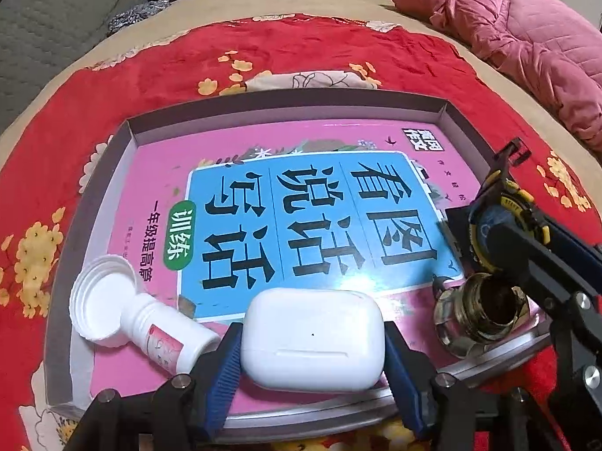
With the gripper opened to 3.6 cm, will the earbud case at (313, 340) fit between the fingers? Write 1 for yes and 0 for no. 0
closer one? the white bottle at (167, 324) / the book at (317, 214) white bottle
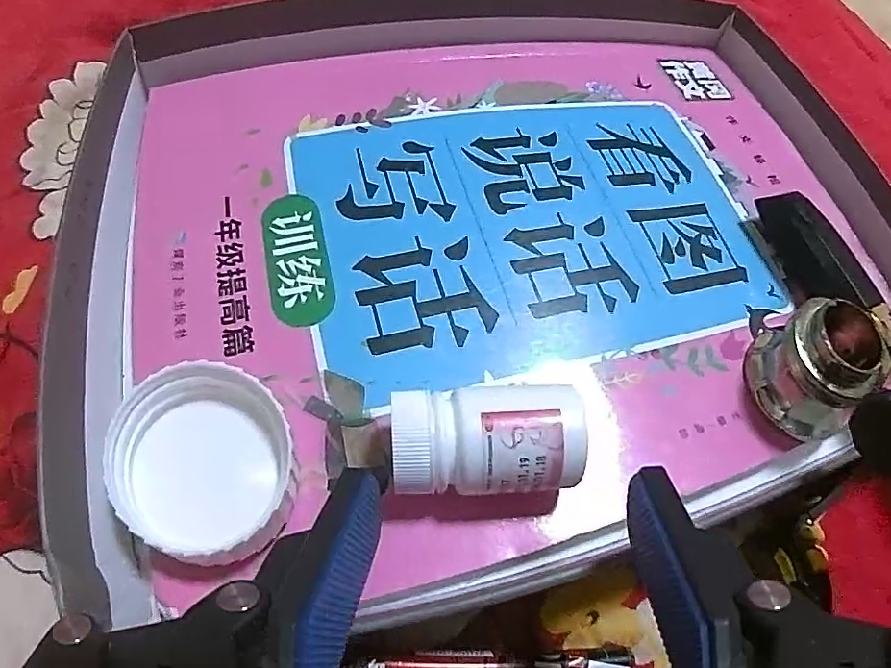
With the gripper opened to 5 cm, will the white pill bottle at (484, 449) fit between the fingers? Write 1 for yes and 0 for no. 1
closer one? the white pill bottle at (484, 449) / the pink book at (418, 195) white pill bottle
